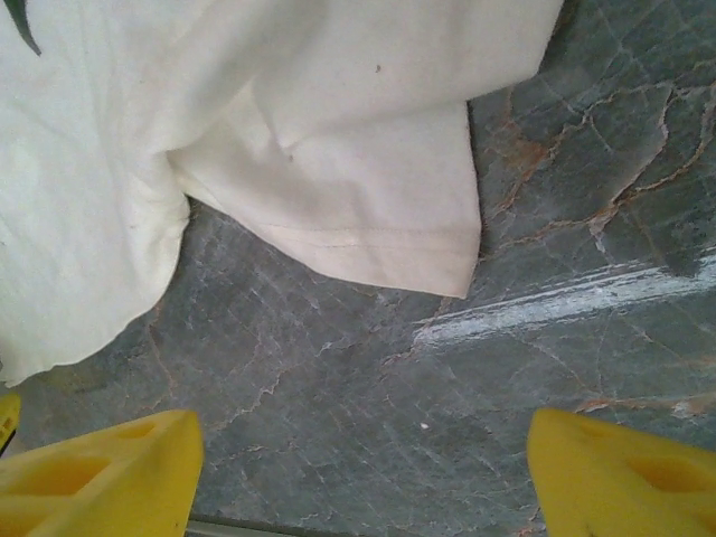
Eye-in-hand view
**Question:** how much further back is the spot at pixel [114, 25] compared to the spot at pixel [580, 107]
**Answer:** roughly 2.7 inches

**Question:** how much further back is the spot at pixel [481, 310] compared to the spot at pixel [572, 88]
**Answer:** roughly 1.6 inches

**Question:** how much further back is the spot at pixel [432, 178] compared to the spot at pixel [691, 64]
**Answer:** roughly 1.7 inches

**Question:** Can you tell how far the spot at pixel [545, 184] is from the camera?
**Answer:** roughly 5.0 inches

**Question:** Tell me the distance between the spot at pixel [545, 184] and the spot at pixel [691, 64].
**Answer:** roughly 1.7 inches

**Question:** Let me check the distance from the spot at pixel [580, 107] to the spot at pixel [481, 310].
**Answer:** roughly 2.8 inches

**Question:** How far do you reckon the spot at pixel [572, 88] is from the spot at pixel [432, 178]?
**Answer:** roughly 1.8 inches

